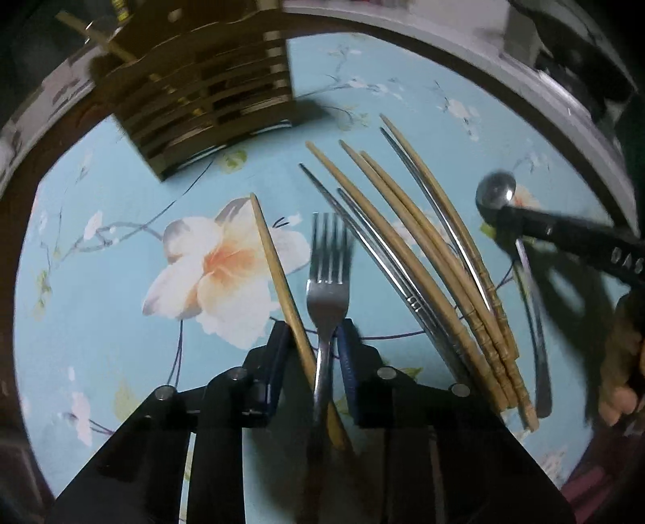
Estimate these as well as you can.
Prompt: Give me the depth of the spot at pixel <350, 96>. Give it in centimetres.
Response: 22.6 cm

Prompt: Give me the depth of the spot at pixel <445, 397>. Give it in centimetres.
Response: 6.5 cm

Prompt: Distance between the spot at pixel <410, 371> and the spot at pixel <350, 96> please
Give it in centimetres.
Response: 26.6 cm

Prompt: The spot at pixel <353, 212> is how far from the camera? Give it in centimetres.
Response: 15.8 cm

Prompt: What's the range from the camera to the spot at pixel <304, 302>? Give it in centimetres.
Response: 13.5 cm

